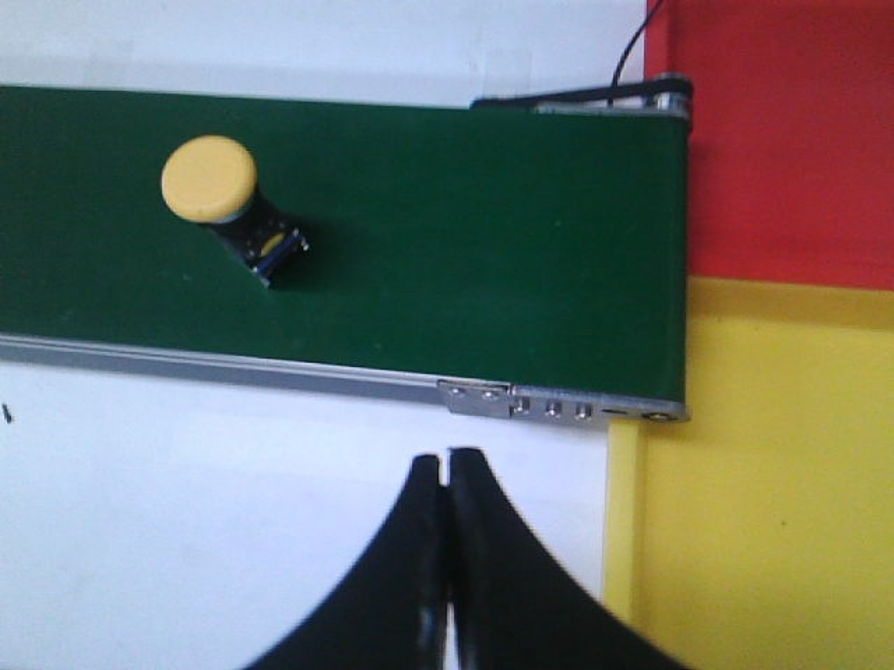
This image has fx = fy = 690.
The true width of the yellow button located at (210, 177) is 0.036 metres.
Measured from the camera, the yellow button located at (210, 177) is 0.266 metres away.
